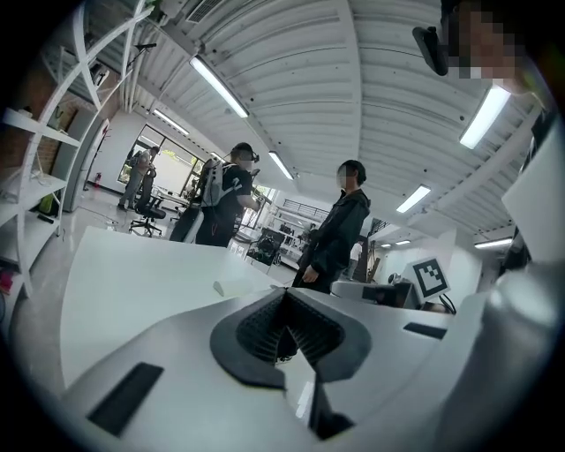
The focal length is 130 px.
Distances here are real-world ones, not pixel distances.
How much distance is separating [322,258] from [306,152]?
107.54 inches

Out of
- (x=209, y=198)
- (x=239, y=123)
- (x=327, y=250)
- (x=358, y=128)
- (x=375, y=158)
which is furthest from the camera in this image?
(x=239, y=123)

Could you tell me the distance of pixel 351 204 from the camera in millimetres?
842

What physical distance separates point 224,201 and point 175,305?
0.930 metres

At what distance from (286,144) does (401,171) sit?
97.06 inches

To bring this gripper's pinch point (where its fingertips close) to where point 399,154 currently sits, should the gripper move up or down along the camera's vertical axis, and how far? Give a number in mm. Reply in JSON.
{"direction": "up", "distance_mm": 1201}

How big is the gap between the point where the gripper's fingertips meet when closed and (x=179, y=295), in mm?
375

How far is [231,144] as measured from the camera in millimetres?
3501

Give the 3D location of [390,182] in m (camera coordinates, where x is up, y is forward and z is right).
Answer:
(0.909, 2.416, 2.366)

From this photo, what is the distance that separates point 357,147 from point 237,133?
2.800 m

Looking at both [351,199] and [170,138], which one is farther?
[170,138]

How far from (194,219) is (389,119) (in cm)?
250.9

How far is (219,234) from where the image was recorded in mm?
1100

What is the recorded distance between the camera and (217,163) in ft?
3.407

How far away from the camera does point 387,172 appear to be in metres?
2.205

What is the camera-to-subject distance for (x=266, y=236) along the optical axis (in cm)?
267.4

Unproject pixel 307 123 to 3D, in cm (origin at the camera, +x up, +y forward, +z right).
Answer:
(173.0, 196.6, 41.7)

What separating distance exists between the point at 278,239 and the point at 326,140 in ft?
7.029

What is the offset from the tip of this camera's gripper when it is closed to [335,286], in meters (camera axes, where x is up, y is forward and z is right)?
(-0.050, 0.089, 0.077)

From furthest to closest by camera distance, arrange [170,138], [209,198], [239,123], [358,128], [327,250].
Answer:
[170,138] > [239,123] > [358,128] > [209,198] > [327,250]

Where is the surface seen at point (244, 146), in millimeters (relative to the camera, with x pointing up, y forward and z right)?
(756, 1186, -388)

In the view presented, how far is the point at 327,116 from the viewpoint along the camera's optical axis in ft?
5.461

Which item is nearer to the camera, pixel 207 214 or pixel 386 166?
pixel 207 214

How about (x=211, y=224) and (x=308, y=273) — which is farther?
(x=211, y=224)

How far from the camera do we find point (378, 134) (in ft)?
5.063

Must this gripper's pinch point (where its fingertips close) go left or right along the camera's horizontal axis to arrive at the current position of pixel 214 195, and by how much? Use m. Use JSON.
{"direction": "left", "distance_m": 0.569}

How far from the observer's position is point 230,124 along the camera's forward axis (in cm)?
258.1
